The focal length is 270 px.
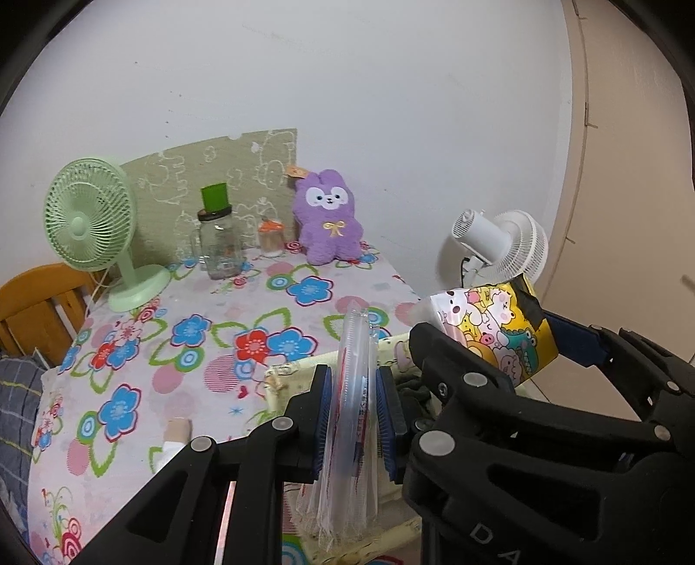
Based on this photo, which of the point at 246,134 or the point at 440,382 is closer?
the point at 440,382

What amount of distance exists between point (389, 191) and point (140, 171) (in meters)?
0.63

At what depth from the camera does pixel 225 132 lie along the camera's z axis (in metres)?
0.45

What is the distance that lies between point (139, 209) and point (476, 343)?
700mm

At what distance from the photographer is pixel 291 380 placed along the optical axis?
0.21m

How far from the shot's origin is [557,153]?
0.71 meters

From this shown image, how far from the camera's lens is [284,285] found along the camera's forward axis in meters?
0.48

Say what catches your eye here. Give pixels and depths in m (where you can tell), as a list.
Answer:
- desk (183, 348): 0.338 m
- clear plastic sleeve (351, 404)
- purple plush rabbit (328, 228): 0.520 m

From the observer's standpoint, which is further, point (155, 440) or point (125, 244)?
point (125, 244)

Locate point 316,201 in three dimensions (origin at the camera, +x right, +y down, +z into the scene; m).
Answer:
(-0.070, -0.210, 0.521)

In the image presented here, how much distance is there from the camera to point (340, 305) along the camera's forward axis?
1.419 ft

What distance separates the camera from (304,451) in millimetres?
68

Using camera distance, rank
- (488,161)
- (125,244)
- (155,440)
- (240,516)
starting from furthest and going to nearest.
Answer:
(488,161) > (125,244) > (155,440) > (240,516)

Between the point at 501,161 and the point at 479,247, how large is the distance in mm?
361

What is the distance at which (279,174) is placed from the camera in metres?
0.55

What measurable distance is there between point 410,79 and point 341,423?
0.73m

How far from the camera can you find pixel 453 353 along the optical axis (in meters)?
0.08

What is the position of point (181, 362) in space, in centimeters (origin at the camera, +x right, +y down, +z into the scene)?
(-23.8, 8.2, 31.6)
